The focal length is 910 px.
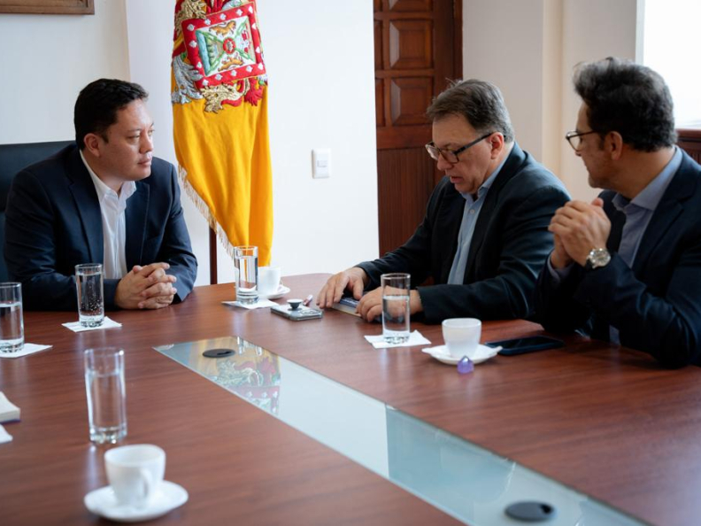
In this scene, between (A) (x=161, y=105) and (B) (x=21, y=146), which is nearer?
(B) (x=21, y=146)

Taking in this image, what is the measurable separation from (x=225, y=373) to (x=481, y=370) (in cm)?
49

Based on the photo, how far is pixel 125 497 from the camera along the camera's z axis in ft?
3.60

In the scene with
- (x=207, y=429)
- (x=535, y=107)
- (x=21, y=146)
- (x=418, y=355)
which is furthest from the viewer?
(x=535, y=107)

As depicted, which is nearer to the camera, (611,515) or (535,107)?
(611,515)

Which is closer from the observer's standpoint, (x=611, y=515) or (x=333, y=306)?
(x=611, y=515)

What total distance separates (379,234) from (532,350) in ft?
10.7

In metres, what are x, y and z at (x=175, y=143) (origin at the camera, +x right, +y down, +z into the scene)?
(-0.70, -0.48, 3.67)

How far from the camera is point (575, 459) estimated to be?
1.24 metres

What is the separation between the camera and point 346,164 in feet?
14.0

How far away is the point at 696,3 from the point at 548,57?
2.38 feet

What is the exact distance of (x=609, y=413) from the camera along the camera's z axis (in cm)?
142

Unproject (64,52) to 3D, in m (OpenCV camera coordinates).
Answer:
(-1.16, -0.85, 3.68)

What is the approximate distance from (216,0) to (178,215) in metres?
1.12

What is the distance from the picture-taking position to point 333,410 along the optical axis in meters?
1.51

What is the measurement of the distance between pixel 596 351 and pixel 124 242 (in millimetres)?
1523

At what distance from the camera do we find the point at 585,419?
140cm

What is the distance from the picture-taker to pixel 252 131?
3802mm

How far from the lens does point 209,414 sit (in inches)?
59.1

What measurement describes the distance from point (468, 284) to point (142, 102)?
1.23 meters

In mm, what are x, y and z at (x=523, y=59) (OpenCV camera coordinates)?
(886, -1040, 4683)

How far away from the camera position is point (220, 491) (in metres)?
1.17

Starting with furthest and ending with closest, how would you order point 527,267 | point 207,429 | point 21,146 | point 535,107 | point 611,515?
point 535,107 > point 21,146 > point 527,267 > point 207,429 > point 611,515
